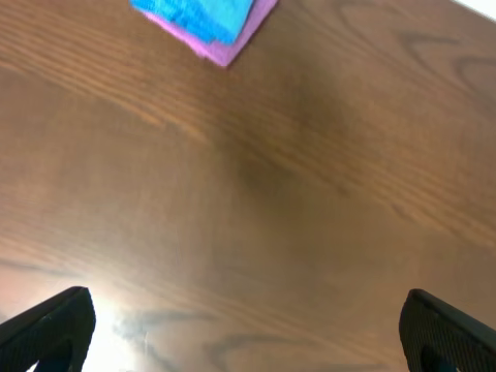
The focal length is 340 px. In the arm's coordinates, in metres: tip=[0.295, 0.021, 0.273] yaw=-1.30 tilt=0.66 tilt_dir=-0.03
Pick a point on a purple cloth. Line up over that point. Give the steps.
Purple cloth: at (217, 52)
Where the gripper would land: (183, 260)
Error right in the image: about 0.027 m
Error up in the image: about 0.234 m
Image right, in the arm's axes = (cos(yaw), sin(yaw)) = (cos(-1.30), sin(-1.30)) = (0.267, -0.964)
Image up, in the arm's axes = (-sin(yaw), cos(yaw)) = (0.964, 0.267)
Move = error right * image right + error up * image up = 0.027 * (0.267, -0.964) + 0.234 * (0.964, 0.267) = (0.233, 0.036) m
Target = tip + move = (0.295, 0.021) + (0.233, 0.036) = (0.528, 0.057) m
Length of the move = sqrt(0.233^2 + 0.036^2) = 0.236 m
Lined up before the move (within 0.02 m)? 0.236 >= 0.02, so no
